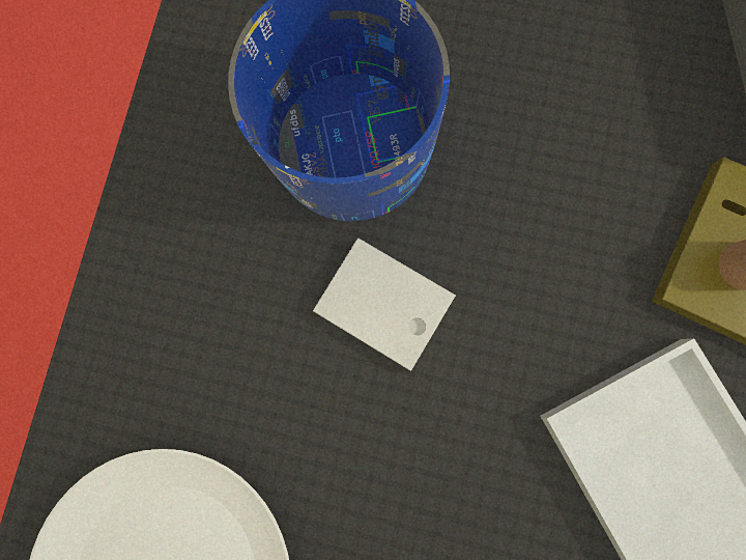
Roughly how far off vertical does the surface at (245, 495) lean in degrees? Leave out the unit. 59
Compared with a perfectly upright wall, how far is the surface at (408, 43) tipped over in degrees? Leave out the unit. 2
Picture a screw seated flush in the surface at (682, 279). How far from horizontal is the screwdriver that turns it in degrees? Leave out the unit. 90
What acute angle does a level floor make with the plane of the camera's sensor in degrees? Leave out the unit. 8
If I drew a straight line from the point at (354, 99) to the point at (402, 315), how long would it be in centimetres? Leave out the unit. 17
